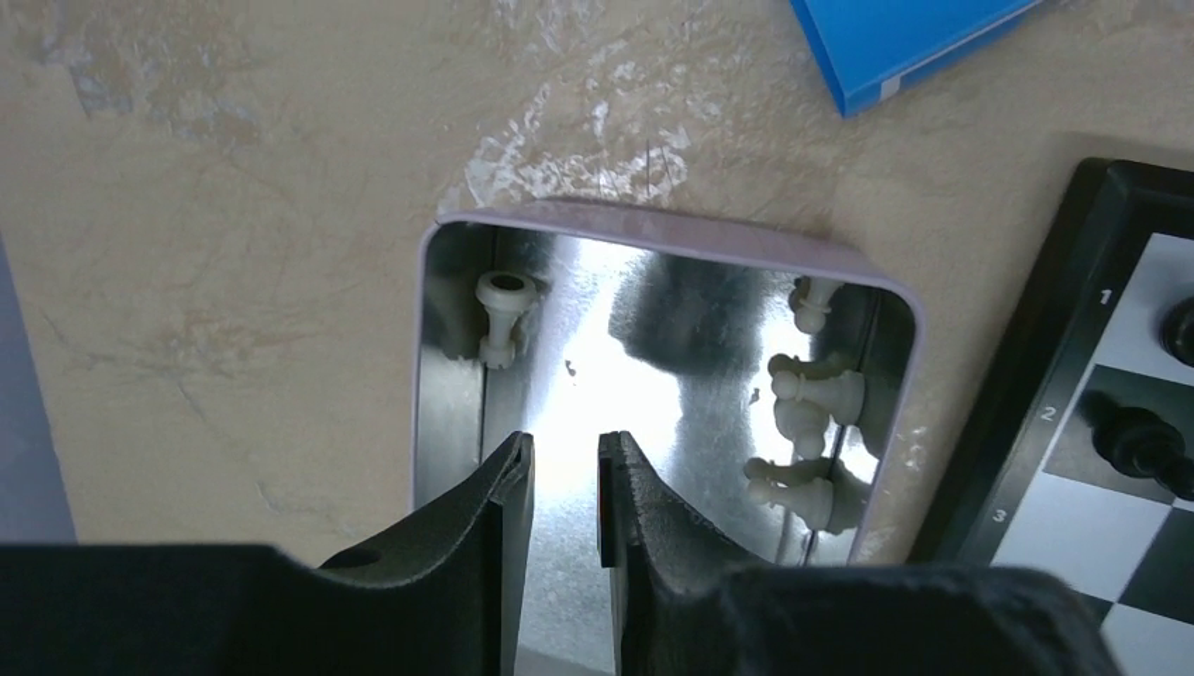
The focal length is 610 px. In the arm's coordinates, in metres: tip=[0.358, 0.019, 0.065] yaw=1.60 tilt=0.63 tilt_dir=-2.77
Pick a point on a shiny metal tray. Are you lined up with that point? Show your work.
Shiny metal tray: pixel (656, 327)
Where the gripper would land if it went straight down: (615, 387)
Error right in the picture ≈ 0.013 m
Error up in the picture ≈ 0.020 m
Picture right, in the arm's axes = (cos(yaw), sin(yaw)) = (cos(1.60), sin(1.60)) = (-0.029, 1.000)
Picture up, in the arm's axes = (-sin(yaw), cos(yaw)) = (-1.000, -0.029)
Move = error right × picture right + error up × picture up = 0.013 × (-0.029, 1.000) + 0.020 × (-1.000, -0.029) = (-0.020, 0.012) m
New position = tip + move = (0.358, 0.019) + (-0.020, 0.012) = (0.338, 0.031) m
Length of the move = √((-0.020)² + 0.012²) = 0.023 m
Lined up (within 0.02 m)? 0.023 ≥ 0.02, so no
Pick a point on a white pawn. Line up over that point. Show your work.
White pawn: pixel (835, 393)
Where the gripper would land if it went straight down: (615, 387)
Error right in the picture ≈ 0.064 m
Error up in the picture ≈ 0.007 m
Picture right, in the arm's axes = (cos(yaw), sin(yaw)) = (cos(1.60), sin(1.60)) = (-0.029, 1.000)
Picture up, in the arm's axes = (-sin(yaw), cos(yaw)) = (-1.000, -0.029)
Move = error right × picture right + error up × picture up = 0.064 × (-0.029, 1.000) + 0.007 × (-1.000, -0.029) = (-0.009, 0.064) m
New position = tip + move = (0.358, 0.019) + (-0.009, 0.064) = (0.349, 0.083) m
Length of the move = √((-0.009)² + 0.064²) = 0.065 m
Already lined up (within 0.02 m)? 0.065 ≥ 0.02, so no
